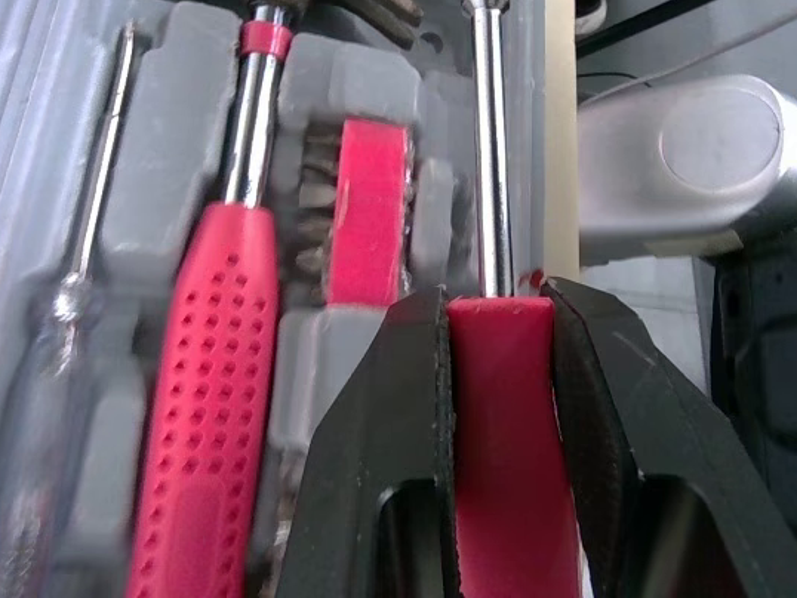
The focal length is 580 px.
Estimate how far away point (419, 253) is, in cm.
13.5
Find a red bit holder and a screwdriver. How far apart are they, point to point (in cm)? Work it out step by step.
Red bit holder: pixel (371, 205), depth ≈ 12.9 cm
Screwdriver: pixel (486, 139), depth ≈ 9.8 cm
Gap across the image ≈ 2.5 cm
Depth gap = 12.9 - 9.8 = 3.1 cm
Distance = sqrt(gap across the image^2 + depth gap^2) = sqrt(2.5^2 + 3.1^2) = 4.0 cm
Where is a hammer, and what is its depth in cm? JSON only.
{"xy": [218, 317], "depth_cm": 11.3}
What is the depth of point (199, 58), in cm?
12.8
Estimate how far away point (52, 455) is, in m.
0.107
